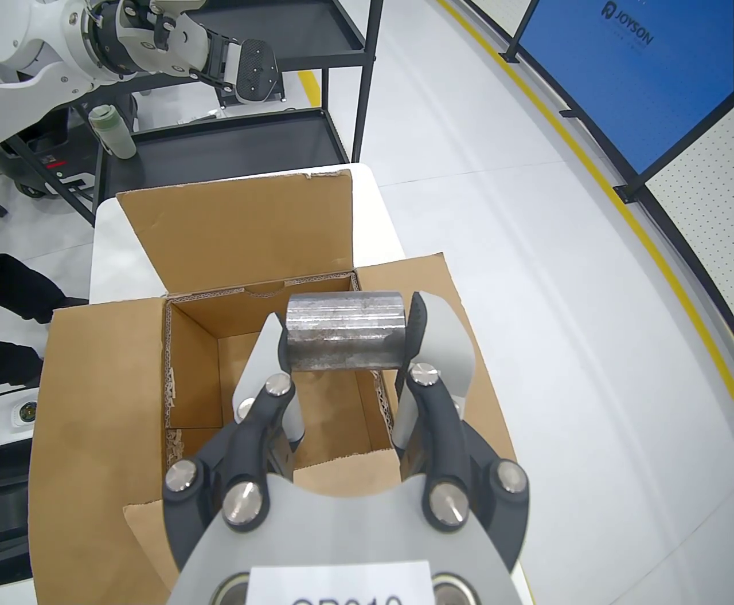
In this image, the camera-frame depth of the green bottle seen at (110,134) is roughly 29.8 inches.
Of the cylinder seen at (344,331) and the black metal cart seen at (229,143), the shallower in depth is the cylinder.
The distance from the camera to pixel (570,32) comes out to 63.2 inches.
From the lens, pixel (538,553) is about 35.0 inches away.
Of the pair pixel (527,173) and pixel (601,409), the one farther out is pixel (527,173).
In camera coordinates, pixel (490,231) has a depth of 53.5 inches.
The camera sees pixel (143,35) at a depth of 8.4 inches.
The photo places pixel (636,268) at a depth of 54.8 inches.
